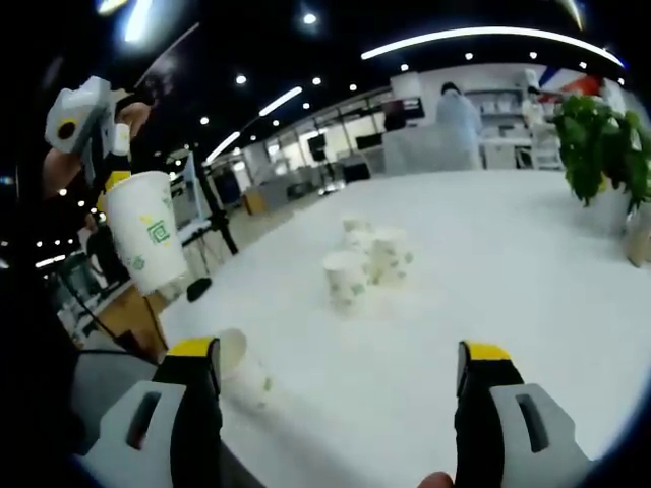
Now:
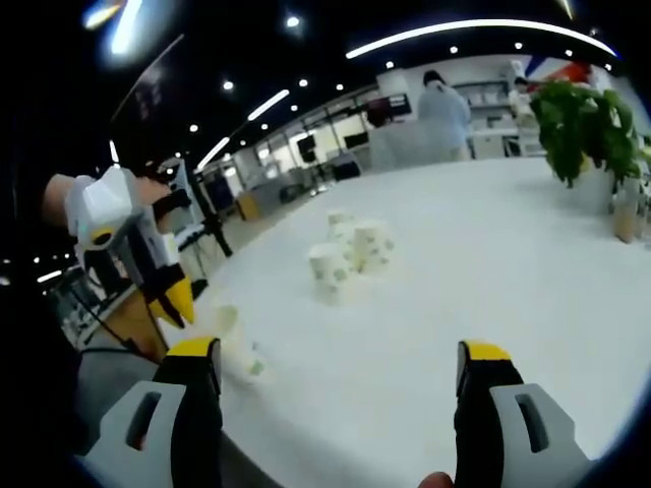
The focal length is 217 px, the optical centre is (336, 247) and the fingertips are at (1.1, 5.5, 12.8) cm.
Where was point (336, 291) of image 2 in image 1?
[351, 304]
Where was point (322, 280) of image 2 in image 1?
[338, 293]
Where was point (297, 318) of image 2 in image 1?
[308, 331]
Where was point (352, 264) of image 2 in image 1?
[369, 277]
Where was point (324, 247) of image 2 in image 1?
[341, 258]
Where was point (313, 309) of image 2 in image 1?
[326, 322]
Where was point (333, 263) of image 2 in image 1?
[351, 276]
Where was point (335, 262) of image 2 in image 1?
[353, 276]
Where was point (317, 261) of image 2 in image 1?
[334, 274]
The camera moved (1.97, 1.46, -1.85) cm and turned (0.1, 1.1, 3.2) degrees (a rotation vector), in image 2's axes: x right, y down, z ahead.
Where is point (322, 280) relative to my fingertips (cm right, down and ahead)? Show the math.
In image 1: (338, 293)
Lens distortion: small
Without the rotation = (338, 293) rotated by (-0.1, -1.1, -3.2) degrees = (336, 293)
Disparity in x = 336 - 322 = 14 px
Pixels from centre = 336 - 336 = 0 px
Depth = (focal length · move right - pixels from centre · move ahead) / disparity = (217 · 1.97 - 0 · (-1.85)) / 14 = (427.49 - 0) / 14 = 427.49 / 14 = 30.5 cm
Right of the camera = (x - centre x) · depth / focal length = (322 - 336) · 30.5 / 217 = -2.0 cm
Down from the camera = (y - centre y) · depth / focal length = (280 - 247) · 30.5 / 217 = 4.6 cm
From the fingertips = (right, down, depth) - fingertips = (-2.0, 4.6, 30.5) - (1.1, 5.5, 12.8) = (-3.1, -0.9, 17.7) cm
Between the fingers? no
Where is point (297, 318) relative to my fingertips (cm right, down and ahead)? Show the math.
In image 1: (308, 331)
Lens distortion: too large to triangulate
Depth ≈ 31.4 cm
Right of the camera ≈ -5.9 cm
Down from the camera ≈ 10.8 cm
From the fingertips = (right, down, depth) - fingertips = (-5.9, 10.8, 31.4) - (1.1, 5.5, 12.8) = (-7.0, 5.3, 18.6) cm
Between the fingers? no
